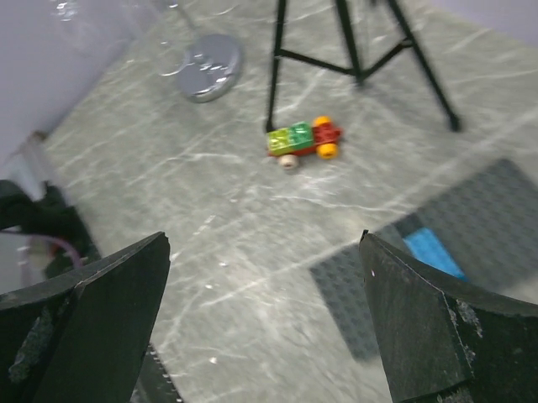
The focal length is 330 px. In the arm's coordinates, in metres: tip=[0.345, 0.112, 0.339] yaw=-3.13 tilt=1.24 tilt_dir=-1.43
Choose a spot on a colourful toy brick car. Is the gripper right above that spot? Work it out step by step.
Colourful toy brick car: pixel (290, 143)
Where the gripper would land: (361, 291)
Error right in the image ≈ -0.079 m
Error up in the image ≈ 0.211 m
Image right, in the arm's axes = (cos(yaw), sin(yaw)) = (cos(-3.13), sin(-3.13)) = (-1.000, -0.012)
Image up, in the arm's axes = (-sin(yaw), cos(yaw)) = (0.012, -1.000)
Move = error right × image right + error up × image up = -0.079 × (-1.000, -0.012) + 0.211 × (0.012, -1.000) = (0.082, -0.210) m
Target = tip + move = (0.345, 0.112) + (0.082, -0.210) = (0.427, -0.098) m
Distance to move = √(0.082² + (-0.210)²) = 0.225 m
Lined up (within 0.02 m)? 0.225 ≥ 0.02, so no
